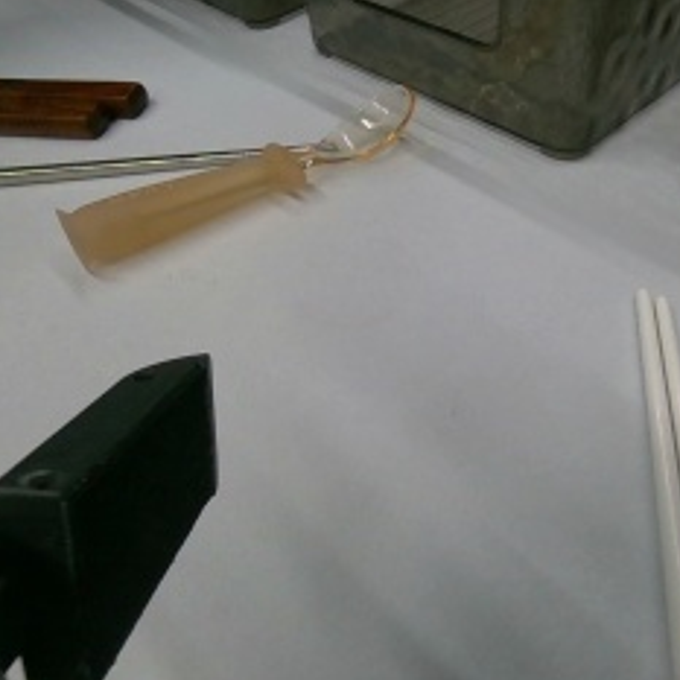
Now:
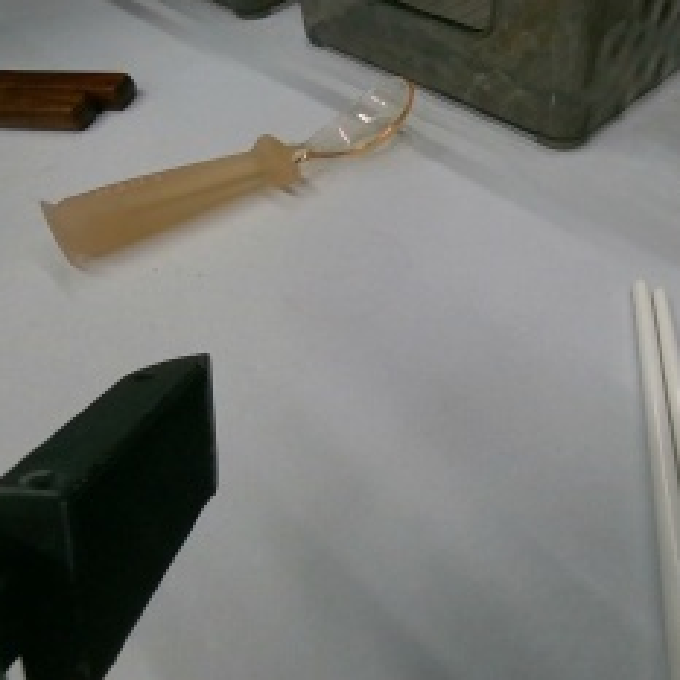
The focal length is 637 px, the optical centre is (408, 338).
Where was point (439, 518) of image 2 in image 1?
[447, 518]
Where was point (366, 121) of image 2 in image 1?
[369, 127]
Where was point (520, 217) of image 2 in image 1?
[525, 226]
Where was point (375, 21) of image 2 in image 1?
[382, 33]
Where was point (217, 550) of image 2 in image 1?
[232, 549]
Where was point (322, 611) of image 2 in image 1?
[335, 608]
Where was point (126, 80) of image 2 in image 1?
[138, 89]
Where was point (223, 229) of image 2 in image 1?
[234, 236]
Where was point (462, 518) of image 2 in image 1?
[470, 518]
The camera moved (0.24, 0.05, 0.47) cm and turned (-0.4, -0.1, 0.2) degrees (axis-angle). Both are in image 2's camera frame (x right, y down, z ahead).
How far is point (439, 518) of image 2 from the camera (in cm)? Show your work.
In image 1: (447, 518)
Lens distortion: small
With the camera's turn undone = (447, 518) rotated by (0.4, 0.1, -0.2) degrees = (449, 513)
Disparity in x = 449 − 439 = 10 px
Pixels from centre = 449 − 408 = 41 px
Depth = (focal length × move right − pixels from centre × move ahead) / disparity = (637 × 0.24 − 41 × 0.47) / 10 = (152.88 − 19.27) / 10 = 133.61 / 10 = 13.4 cm
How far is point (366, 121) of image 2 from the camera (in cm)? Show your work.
In image 1: (369, 127)
Lens distortion: small
With the camera's turn undone = (369, 127) rotated by (0.4, 0.1, -0.2) degrees = (369, 122)
Disparity in x = 369 − 366 = 3 px, too small to triangulate
Depth ≈ 24.2 cm
